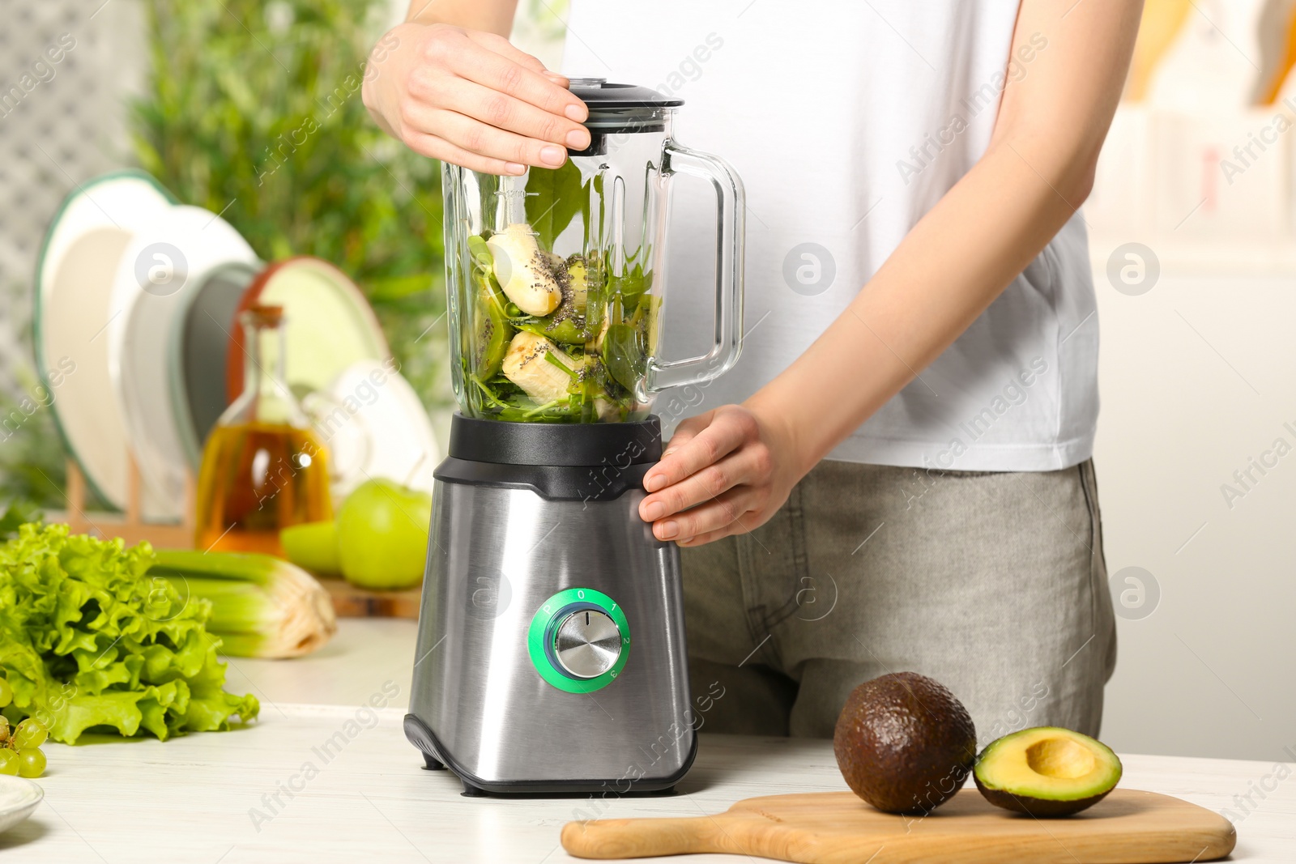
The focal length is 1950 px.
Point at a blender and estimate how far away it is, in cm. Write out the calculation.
Position in the image: (565, 466)
Opposite edges: (535, 788), (602, 83)
Size in the image = √((602 - 535)² + (788 - 83)²) = 708 px
True size ≈ 37.4 cm
Depth = focal length × true size / size in the image = 1950 × 37.4 / 708 = 103.0 cm
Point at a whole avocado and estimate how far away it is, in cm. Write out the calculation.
Position in the image: (904, 742)
Opposite edges: (853, 691), (954, 792)
Size in the image = √((954 - 853)² + (792 - 691)²) = 143 px
True size ≈ 7.2 cm
Depth = focal length × true size / size in the image = 1950 × 7.2 / 143 = 98.2 cm
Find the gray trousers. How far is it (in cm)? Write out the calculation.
Position in the image: (907, 602)
Opposite edges: (686, 621), (1106, 582)
Size in the image = √((1106 - 686)² + (621 - 582)²) = 422 px
True size ≈ 26.3 cm
Depth = focal length × true size / size in the image = 1950 × 26.3 / 422 = 121.5 cm
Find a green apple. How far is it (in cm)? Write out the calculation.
Position in the image: (384, 535)
Opposite edges: (377, 587), (390, 481)
Size in the image = √((390 - 377)² + (587 - 481)²) = 107 px
True size ≈ 8.4 cm
Depth = focal length × true size / size in the image = 1950 × 8.4 / 107 = 153.1 cm
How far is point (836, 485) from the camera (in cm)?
121.8
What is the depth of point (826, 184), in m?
1.197
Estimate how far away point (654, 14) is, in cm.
122.5
